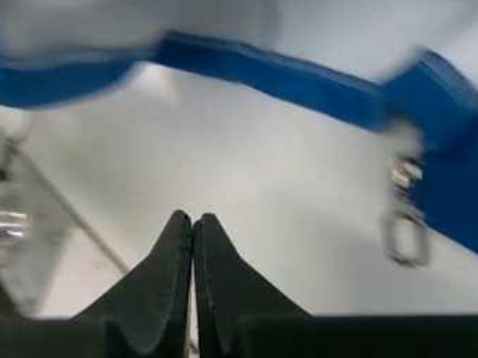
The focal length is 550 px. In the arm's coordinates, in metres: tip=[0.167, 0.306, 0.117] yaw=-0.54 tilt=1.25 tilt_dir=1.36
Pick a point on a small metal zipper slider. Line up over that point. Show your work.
Small metal zipper slider: pixel (406, 218)
Spot straight below the gripper: (392, 246)
Gap right in the image ~ 0.007 m
Gap up in the image ~ 0.011 m
Image right, in the arm's axes = (cos(yaw), sin(yaw)) = (cos(-0.54), sin(-0.54)) = (0.858, -0.514)
Image up, in the arm's axes = (-sin(yaw), cos(yaw)) = (0.514, 0.858)
Move = gap right * image right + gap up * image up = 0.007 * (0.858, -0.514) + 0.011 * (0.514, 0.858) = (0.012, 0.006) m
Goal = tip + move = (0.167, 0.306) + (0.012, 0.006) = (0.179, 0.312) m
Length of the move = sqrt(0.012**2 + 0.006**2) = 0.013 m
Lined up to begin with (within 0.02 m)? 0.013 < 0.02, so yes
